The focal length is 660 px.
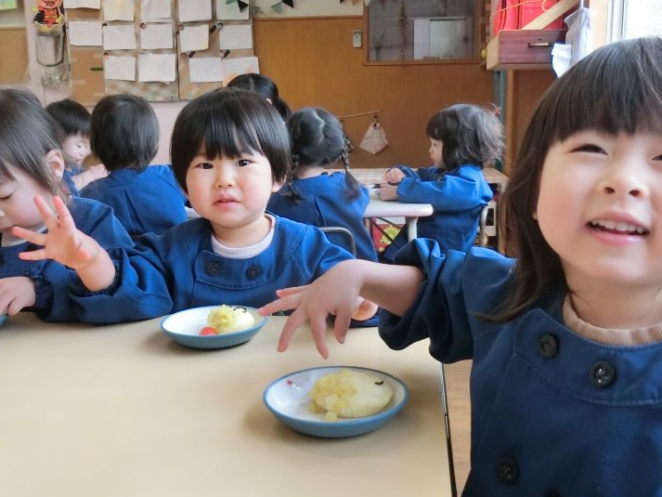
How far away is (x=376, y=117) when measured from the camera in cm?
520

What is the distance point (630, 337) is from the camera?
26.8 inches

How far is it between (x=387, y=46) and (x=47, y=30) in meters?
2.74

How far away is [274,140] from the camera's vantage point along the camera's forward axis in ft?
4.43

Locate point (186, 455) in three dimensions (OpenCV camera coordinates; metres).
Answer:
(-0.15, 0.21, 0.69)

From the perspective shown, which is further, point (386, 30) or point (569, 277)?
point (386, 30)

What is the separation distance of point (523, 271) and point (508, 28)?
303 cm

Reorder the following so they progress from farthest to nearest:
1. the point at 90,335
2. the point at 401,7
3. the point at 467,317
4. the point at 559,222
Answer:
the point at 401,7
the point at 90,335
the point at 467,317
the point at 559,222

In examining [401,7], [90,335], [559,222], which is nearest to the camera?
[559,222]

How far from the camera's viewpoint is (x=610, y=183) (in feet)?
2.00

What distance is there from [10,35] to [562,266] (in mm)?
5713

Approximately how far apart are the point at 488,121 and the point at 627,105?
2.58 meters

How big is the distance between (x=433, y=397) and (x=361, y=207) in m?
1.64

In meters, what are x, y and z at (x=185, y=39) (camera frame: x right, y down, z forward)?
(-1.15, -1.65, 5.15)

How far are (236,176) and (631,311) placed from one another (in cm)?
78

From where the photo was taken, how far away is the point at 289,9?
16.7 ft

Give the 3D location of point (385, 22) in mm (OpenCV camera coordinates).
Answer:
(438, -1803, 5210)

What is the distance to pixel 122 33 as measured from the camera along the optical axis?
523 cm

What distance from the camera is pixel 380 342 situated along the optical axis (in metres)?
1.01

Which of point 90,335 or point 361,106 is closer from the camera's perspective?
point 90,335

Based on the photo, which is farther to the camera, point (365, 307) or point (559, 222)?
point (365, 307)

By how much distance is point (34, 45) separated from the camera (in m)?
5.35

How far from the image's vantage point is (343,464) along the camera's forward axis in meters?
0.66
